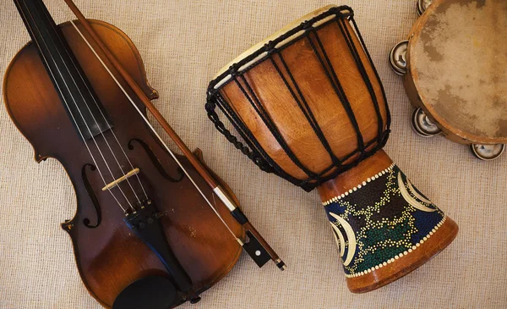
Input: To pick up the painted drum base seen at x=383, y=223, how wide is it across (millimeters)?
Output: approx. 127 mm
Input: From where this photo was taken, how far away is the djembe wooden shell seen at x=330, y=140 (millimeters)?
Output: approx. 598 mm
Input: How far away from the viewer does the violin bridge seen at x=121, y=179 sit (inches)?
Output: approx. 25 in
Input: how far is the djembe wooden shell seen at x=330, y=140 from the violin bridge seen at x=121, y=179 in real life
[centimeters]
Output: approx. 22 cm
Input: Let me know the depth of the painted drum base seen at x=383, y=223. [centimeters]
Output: approx. 64 cm
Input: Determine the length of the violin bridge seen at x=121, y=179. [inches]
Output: approx. 2 in
